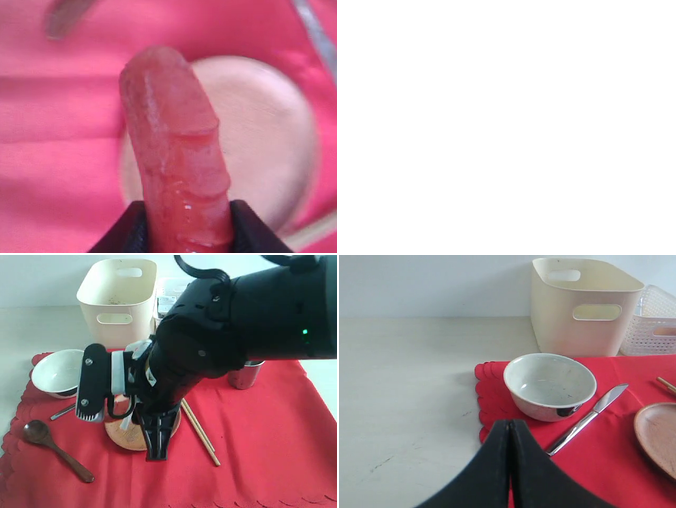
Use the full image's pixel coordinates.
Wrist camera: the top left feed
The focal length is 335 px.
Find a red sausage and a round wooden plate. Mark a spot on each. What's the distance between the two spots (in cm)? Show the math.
Red sausage: pixel (173, 152), depth ≈ 9.8 cm
Round wooden plate: pixel (269, 138), depth ≈ 25.8 cm
Gap across the image ≈ 6.7 cm
Depth gap = 25.8 - 9.8 = 16.0 cm
Straight-line distance = √(gap across the image² + depth gap²) = √(6.7² + 16.0²) = 17.3 cm
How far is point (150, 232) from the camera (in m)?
0.098
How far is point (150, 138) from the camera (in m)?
0.103
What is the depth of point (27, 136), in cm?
20.6
